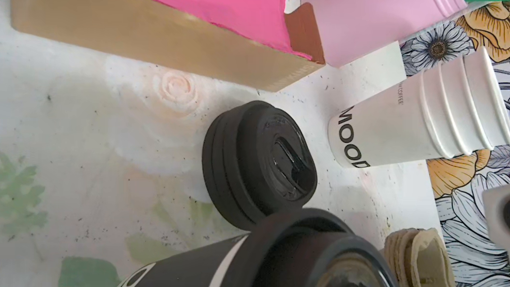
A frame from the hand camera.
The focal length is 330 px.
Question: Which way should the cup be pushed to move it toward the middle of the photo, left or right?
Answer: Left

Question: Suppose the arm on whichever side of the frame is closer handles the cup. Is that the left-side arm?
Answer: No

